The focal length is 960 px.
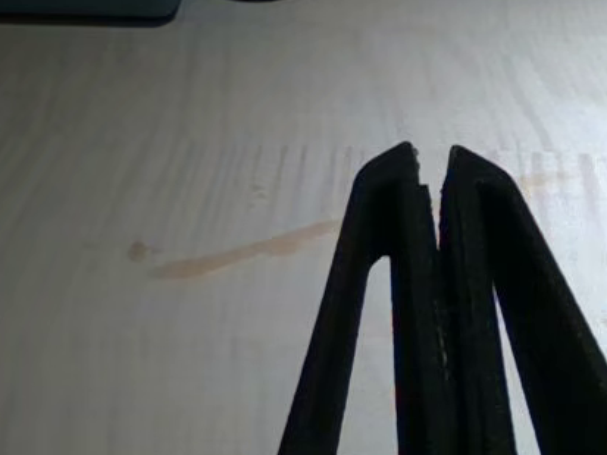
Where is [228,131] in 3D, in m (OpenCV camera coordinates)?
(-0.036, -0.047, 0.472)

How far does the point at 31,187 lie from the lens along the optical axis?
0.438 meters

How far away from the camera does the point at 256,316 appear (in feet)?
1.234

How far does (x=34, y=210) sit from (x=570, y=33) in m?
0.324

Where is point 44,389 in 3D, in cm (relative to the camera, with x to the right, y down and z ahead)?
(-9.2, 5.8, 34.9)

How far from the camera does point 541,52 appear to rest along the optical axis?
21.34 inches

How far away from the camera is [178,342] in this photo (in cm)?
36.7

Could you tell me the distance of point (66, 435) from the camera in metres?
0.333

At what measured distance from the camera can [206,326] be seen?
0.372 metres

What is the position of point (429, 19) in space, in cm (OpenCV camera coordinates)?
(7.6, -12.4, 56.7)

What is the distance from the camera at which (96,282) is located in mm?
391

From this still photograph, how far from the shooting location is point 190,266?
0.399m

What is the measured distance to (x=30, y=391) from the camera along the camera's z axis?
1.141ft
